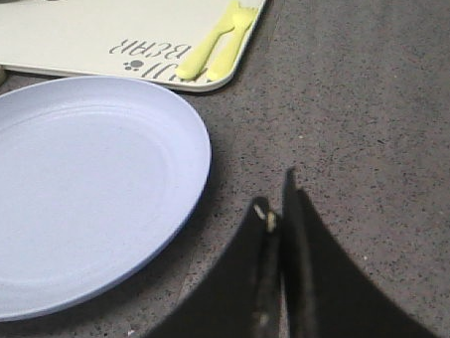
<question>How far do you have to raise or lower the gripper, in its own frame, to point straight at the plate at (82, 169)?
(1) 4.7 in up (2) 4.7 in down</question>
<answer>(2) 4.7 in down</answer>
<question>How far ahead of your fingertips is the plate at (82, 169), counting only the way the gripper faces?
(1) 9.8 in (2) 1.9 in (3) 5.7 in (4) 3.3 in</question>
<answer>(1) 9.8 in</answer>
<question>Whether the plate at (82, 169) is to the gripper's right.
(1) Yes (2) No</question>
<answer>(2) No</answer>
